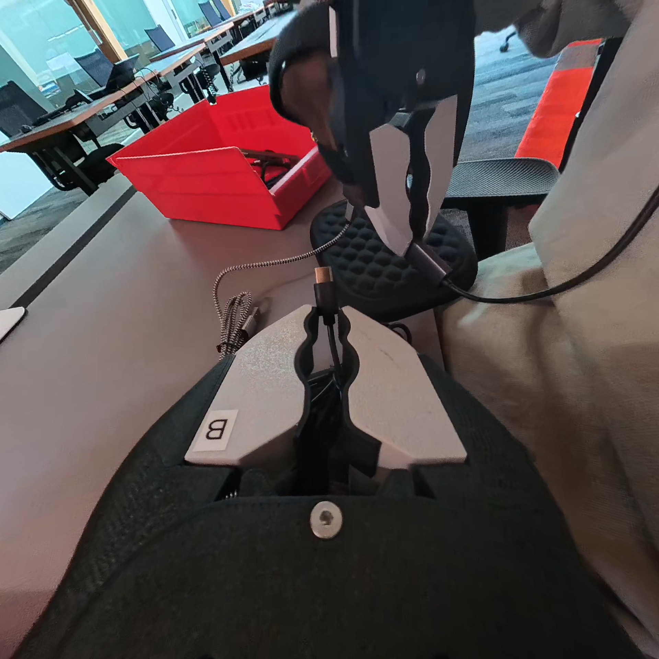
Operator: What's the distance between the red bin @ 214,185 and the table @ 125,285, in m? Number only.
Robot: 0.184
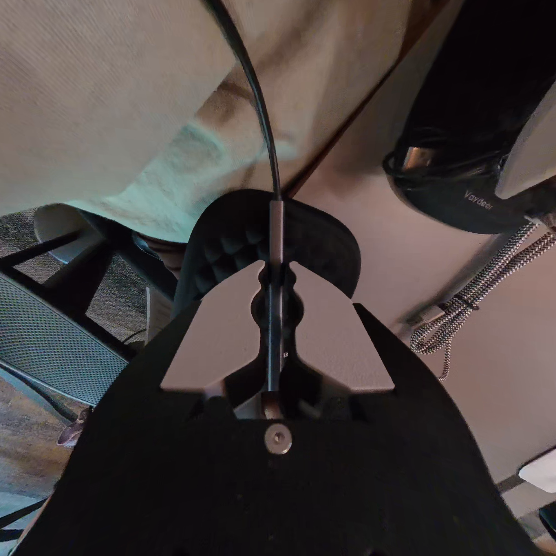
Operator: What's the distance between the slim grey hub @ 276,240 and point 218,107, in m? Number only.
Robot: 0.069
